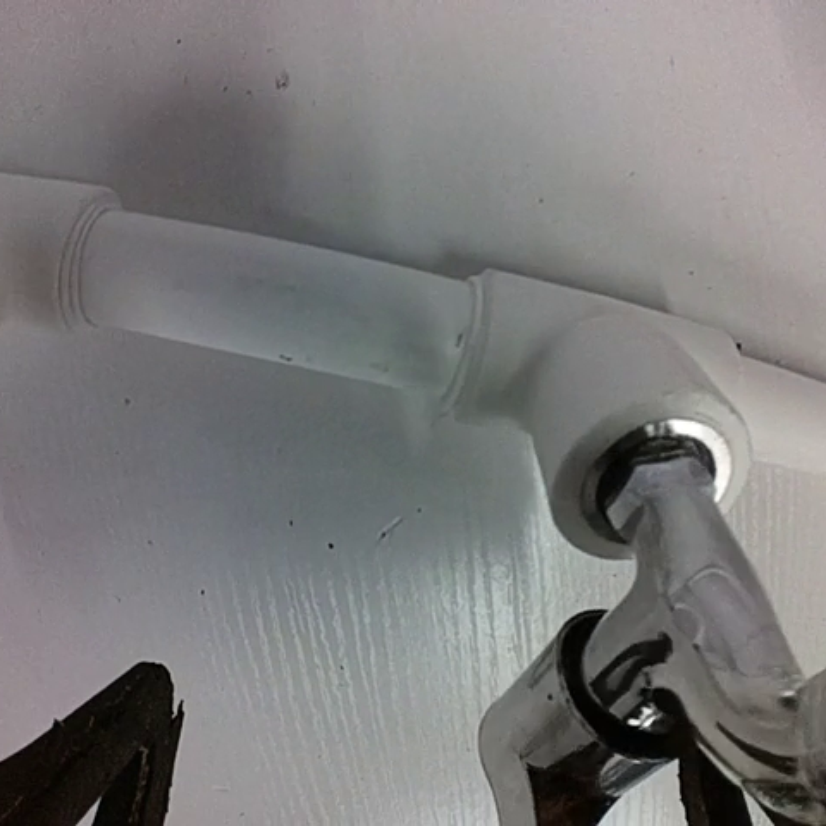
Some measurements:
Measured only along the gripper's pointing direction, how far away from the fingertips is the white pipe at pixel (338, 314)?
That'd be 47 mm.
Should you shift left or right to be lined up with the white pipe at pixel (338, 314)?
Hmm, left.
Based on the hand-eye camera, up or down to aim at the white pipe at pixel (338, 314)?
Camera frame says up.
